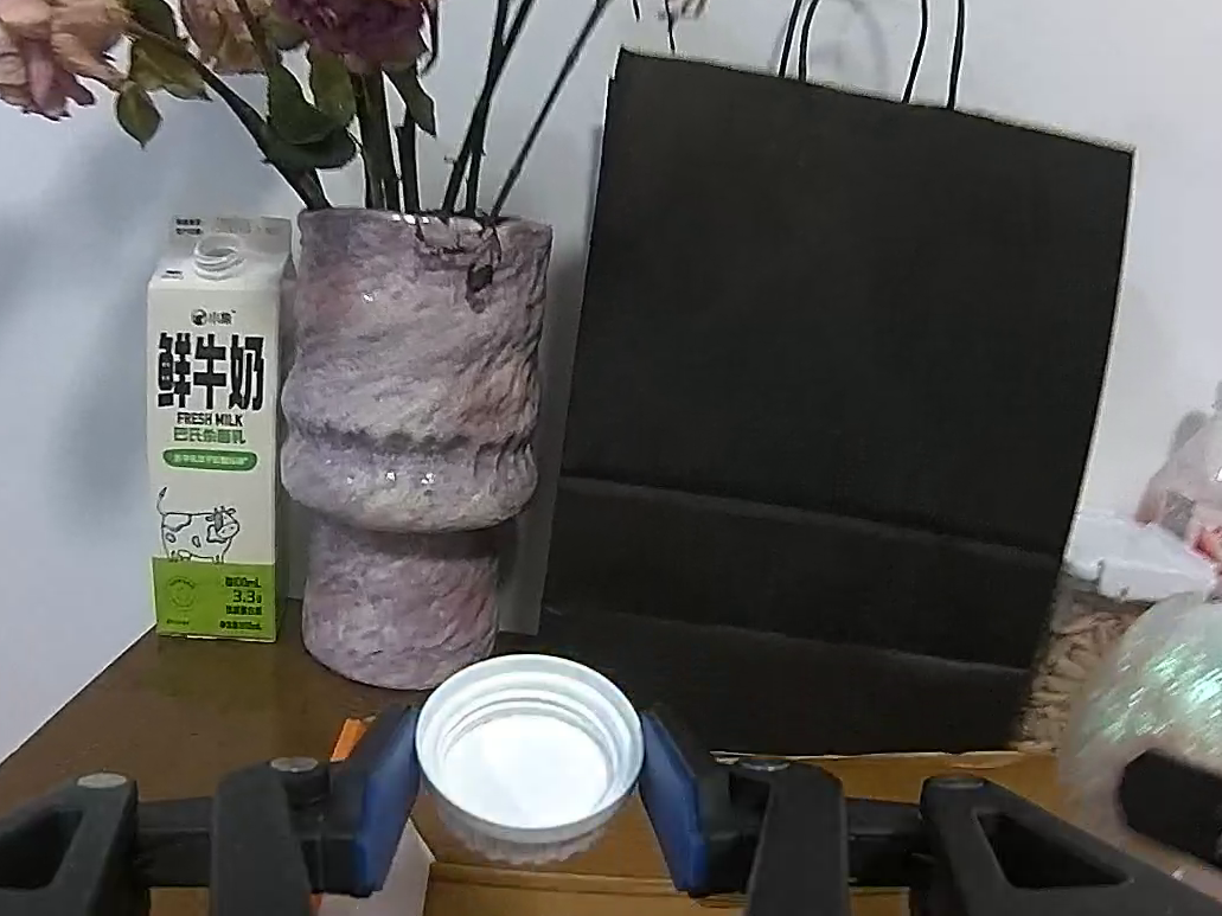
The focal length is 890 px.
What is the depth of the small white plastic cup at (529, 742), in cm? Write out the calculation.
Physical span ~ 3.4 cm
Edge pixels: (529, 654), (529, 862)
Apparent span = 862 - 654 = 208 px
Depth = focal length * physical span / apparent span = 890 * 3.4 / 208 = 14.5 cm
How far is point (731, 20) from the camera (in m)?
0.432
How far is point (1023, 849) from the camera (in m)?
0.082
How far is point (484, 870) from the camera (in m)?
0.318
